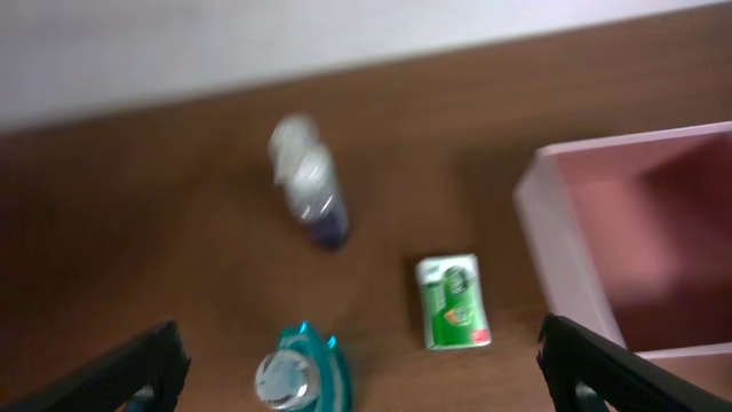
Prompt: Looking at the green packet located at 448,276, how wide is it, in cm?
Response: I'd estimate 5.5cm.

